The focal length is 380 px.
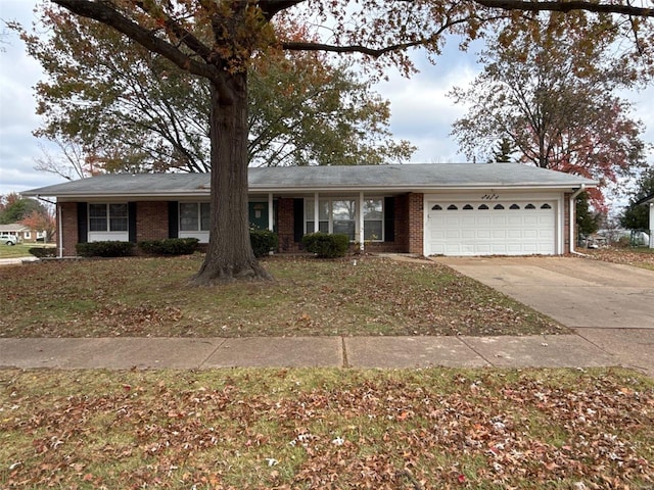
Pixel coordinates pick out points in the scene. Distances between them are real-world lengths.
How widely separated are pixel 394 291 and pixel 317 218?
717cm

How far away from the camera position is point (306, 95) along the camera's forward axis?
20.9m

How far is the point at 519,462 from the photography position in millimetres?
2291

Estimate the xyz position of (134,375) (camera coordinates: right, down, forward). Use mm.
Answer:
(-1863, 1260, 3643)

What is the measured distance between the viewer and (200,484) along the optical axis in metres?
2.13

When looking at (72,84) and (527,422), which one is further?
(72,84)

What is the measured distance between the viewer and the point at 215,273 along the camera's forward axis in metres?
7.80

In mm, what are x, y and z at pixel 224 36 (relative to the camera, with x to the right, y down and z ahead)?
(-1719, -3498, 6305)

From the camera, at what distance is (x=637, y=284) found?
8414 millimetres

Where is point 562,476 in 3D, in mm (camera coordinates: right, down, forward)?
(1370, 1347, 2191)

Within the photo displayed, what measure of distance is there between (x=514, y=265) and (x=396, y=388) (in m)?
9.40

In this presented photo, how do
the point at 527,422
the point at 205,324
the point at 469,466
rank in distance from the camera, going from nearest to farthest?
the point at 469,466
the point at 527,422
the point at 205,324

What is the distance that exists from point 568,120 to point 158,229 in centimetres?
2483

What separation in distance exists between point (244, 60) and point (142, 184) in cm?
1052

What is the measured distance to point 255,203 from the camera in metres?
14.8

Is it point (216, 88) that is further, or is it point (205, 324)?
point (216, 88)

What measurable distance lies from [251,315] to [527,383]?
3.80 meters

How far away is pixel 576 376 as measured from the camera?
11.6 feet

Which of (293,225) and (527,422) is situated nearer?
(527,422)

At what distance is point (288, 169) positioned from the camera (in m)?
17.2

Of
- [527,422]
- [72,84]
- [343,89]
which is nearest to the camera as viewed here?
[527,422]

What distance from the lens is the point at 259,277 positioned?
7.95m

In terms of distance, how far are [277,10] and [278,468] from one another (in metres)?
8.11
